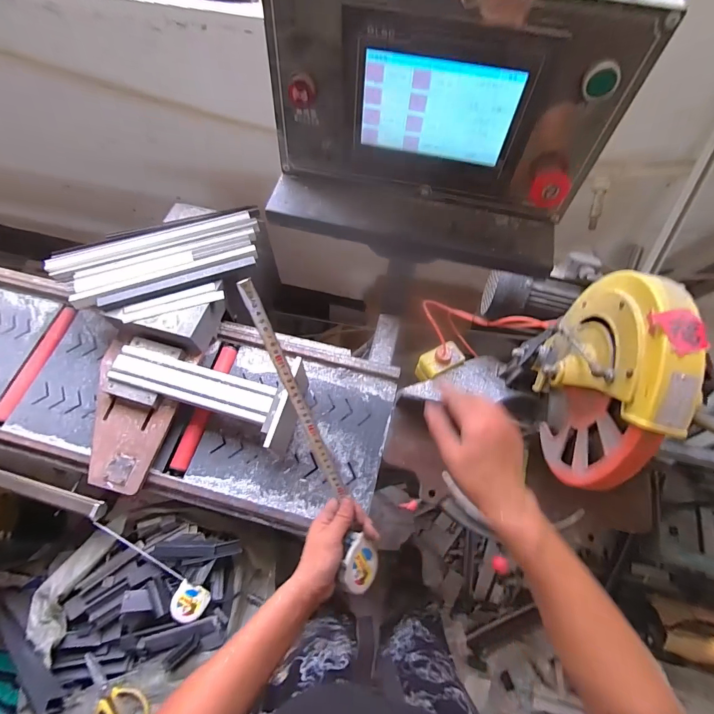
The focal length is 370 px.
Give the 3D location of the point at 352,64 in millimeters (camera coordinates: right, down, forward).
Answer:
(-5, -292, 366)

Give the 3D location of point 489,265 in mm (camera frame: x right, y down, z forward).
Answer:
(167, -116, 463)

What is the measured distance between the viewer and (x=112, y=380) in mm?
815

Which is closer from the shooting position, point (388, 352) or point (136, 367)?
point (136, 367)

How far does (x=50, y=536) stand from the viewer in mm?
1281

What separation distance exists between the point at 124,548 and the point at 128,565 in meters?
0.04

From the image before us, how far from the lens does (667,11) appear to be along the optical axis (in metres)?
0.29

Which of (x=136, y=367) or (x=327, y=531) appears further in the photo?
(x=136, y=367)

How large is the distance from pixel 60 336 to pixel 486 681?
1649 millimetres

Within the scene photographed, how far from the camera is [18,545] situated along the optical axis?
1160 millimetres

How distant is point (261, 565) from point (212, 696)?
1.780ft

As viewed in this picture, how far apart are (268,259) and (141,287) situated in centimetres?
36.6

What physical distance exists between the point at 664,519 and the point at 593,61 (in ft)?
5.93

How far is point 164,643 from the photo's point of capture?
0.74 meters

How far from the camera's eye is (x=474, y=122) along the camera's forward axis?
0.39 metres

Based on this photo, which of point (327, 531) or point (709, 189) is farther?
point (709, 189)

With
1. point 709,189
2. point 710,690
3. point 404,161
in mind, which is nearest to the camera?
point 404,161

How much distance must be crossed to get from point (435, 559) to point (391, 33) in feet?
4.71

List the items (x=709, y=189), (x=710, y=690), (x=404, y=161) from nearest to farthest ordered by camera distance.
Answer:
(x=404, y=161) < (x=709, y=189) < (x=710, y=690)

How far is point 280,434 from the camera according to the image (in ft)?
2.70

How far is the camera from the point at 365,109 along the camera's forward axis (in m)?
0.40

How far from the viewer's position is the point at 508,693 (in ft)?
3.85

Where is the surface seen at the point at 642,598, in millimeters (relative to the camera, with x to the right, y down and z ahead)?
(947, 803, 1219)
